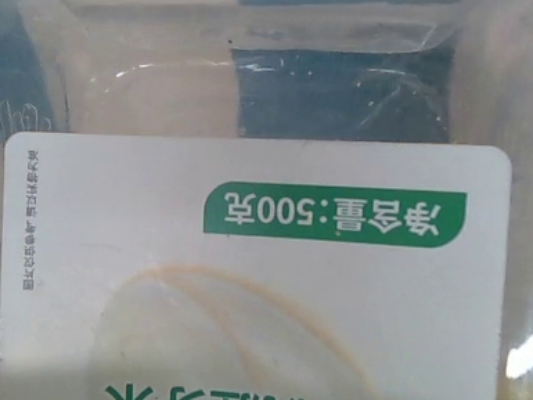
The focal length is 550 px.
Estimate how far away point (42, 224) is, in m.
0.062
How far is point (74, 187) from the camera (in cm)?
6.2
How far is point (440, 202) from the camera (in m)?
0.058
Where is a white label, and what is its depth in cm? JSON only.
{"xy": [249, 346], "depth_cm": 5.9}
